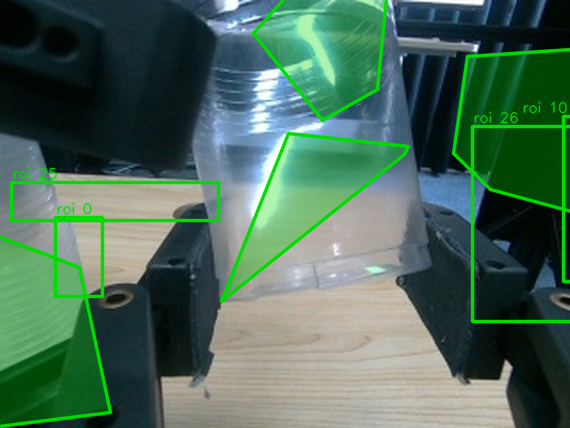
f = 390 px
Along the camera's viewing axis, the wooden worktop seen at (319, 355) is 24.2 centimetres out.
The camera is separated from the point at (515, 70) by 195.3 centimetres.
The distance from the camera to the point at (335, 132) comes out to 7.9 centimetres.
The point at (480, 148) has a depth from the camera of 217.9 centimetres.
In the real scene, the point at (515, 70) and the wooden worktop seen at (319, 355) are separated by 220.8 centimetres, point to point.
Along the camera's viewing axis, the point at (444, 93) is 202.1 centimetres out.
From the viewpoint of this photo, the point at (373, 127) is 8.0 centimetres away.
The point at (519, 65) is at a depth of 194.0 centimetres.
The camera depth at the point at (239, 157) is 7.9 centimetres.
